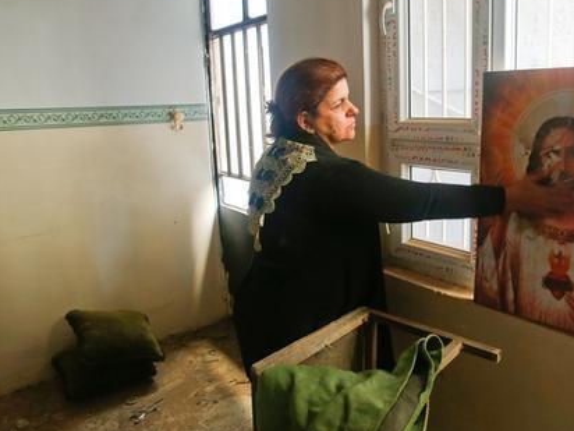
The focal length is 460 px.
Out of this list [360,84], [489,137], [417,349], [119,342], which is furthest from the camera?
[119,342]

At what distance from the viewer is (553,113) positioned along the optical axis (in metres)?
1.00

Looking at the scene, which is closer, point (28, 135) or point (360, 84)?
point (360, 84)

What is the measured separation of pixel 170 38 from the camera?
9.42 ft

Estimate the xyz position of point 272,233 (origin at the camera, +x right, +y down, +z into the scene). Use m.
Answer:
(-0.03, 0.05, 1.34)

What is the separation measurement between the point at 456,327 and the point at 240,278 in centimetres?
190

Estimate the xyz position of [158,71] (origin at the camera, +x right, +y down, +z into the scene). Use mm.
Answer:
(-739, -860, 2872)

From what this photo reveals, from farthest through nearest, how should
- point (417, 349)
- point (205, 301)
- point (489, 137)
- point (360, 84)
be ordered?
point (205, 301)
point (360, 84)
point (489, 137)
point (417, 349)

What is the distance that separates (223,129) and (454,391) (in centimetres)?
220

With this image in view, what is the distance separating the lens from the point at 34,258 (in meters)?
2.74

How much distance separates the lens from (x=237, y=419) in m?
2.34

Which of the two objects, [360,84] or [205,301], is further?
[205,301]

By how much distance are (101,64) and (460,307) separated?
232 cm

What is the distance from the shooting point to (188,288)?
3194 millimetres

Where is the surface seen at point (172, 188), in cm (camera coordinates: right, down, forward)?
(-68, -18, 304)

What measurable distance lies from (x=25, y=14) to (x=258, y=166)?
6.07 feet

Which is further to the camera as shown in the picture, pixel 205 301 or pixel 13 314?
pixel 205 301

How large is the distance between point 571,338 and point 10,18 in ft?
9.15

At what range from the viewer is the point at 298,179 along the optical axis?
1.22 meters

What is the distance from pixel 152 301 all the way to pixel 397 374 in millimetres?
2430

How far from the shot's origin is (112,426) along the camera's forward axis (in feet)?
7.92

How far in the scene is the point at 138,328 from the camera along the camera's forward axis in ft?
8.80

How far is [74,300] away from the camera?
9.41 ft
